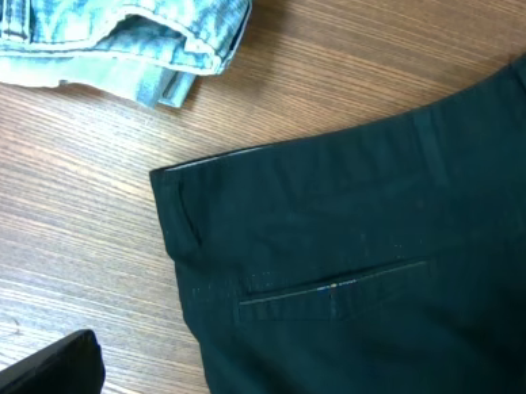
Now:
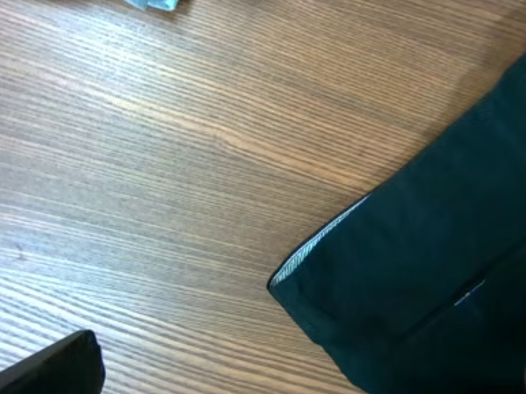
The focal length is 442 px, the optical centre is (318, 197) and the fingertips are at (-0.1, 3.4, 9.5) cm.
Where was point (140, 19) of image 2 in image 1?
[148, 113]
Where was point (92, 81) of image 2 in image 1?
[101, 168]
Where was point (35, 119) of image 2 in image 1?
[45, 201]
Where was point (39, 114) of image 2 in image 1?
[49, 196]
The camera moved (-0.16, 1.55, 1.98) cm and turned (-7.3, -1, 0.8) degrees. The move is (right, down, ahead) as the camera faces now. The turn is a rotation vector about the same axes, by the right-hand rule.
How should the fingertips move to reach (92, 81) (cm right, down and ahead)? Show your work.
Match in image 1: (101, 168)
Lens distortion: small
Without the rotation = (101, 168) rotated by (7.3, 1, -0.8) degrees = (106, 114)
Shift in y = 114 - 81 = 33 px
Pixels from centre = 114 - 197 = -83 px
Depth = (focal length × move down - pixels from centre × move ahead) / shift = (442 × 1.55 - (-83) × 1.98) / 33 = (685.1 - (-164.34)) / 33 = 849.44 / 33 = 25.7 cm
Right of the camera = (x - centre x) × depth / focal length = (92 - 318) × 25.7 / 442 = -13.1 cm
Down from the camera = (y - centre y) × depth / focal length = (81 - 197) × 25.7 / 442 = -6.7 cm
Offset = (right, down, depth) - fingertips = (-13.1, -6.7, 25.7) - (-0.1, 3.4, 9.5) = (-13.0, -10.1, 16.2) cm
Between the fingers? no
